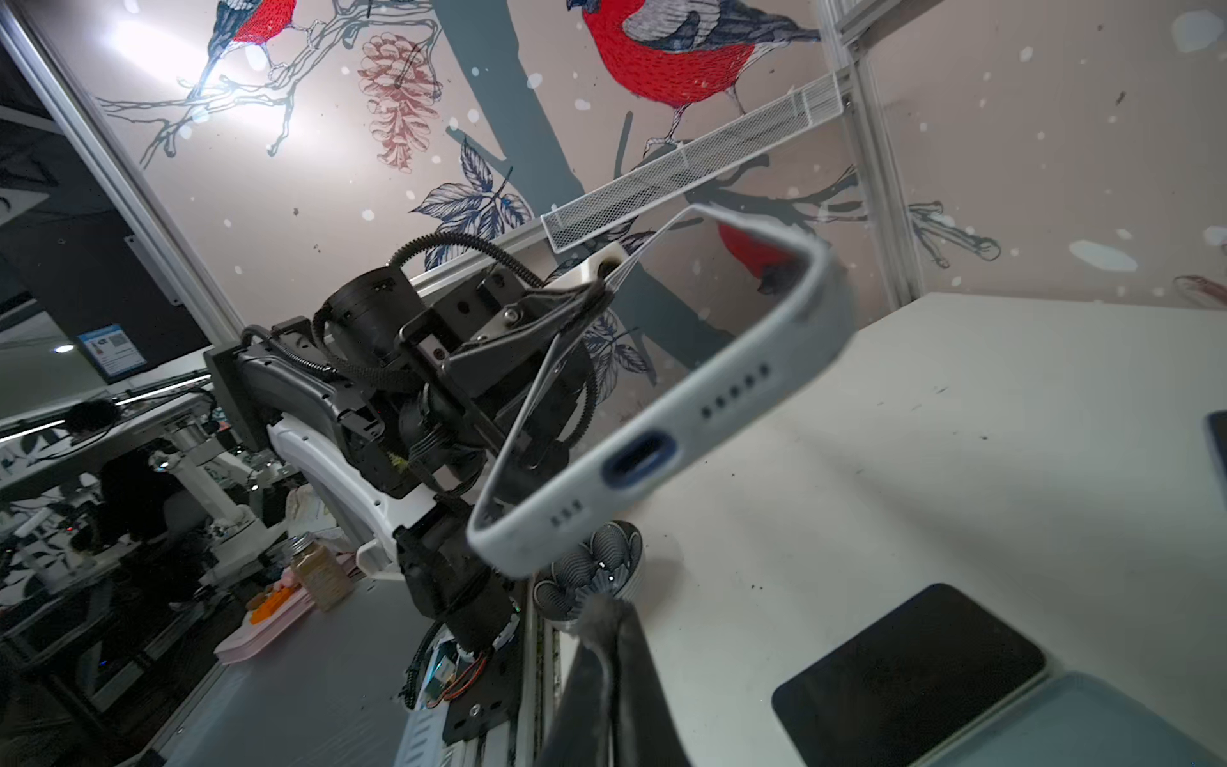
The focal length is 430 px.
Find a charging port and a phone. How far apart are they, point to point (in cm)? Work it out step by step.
Charging port: at (654, 449), depth: about 6.0 cm
Phone: at (939, 661), depth: about 26.2 cm
Offset across the image: about 24.7 cm
Depth offset = 26.2 - 6.0 = 20.2 cm
Distance = sqrt(offset across the image^2 + depth offset^2) = sqrt(24.7^2 + 20.2^2) = 31.9 cm
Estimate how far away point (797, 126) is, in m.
0.637
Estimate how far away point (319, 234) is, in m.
0.644
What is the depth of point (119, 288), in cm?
67.0
